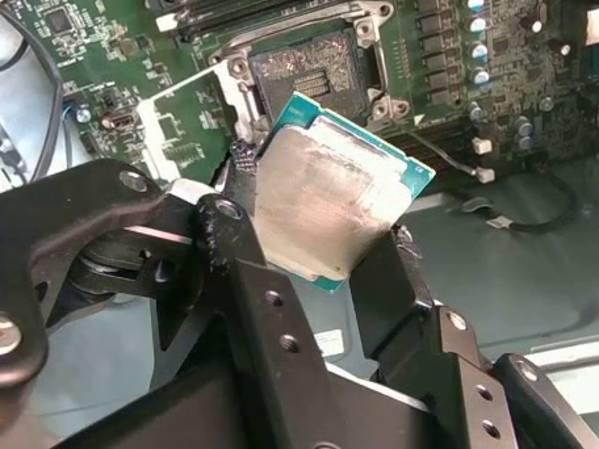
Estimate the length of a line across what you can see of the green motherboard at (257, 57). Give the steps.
Physical size ≈ 29.2 cm
Opposite edges: (55, 57), (582, 57)
Size in pixels = 582 - 55 = 527 px
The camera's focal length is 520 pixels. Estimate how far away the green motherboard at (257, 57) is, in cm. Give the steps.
Distance = focal length * physical size / size in pixels = 520 * 29.2 / 527 = 28.8 cm
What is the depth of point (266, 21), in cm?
27.6
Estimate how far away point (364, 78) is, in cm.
29.2
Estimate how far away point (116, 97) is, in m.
0.301
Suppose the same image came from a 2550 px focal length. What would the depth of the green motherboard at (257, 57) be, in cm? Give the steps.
Distance = focal length * physical size / size in pixels = 2550 * 29.2 / 527 = 141.3 cm
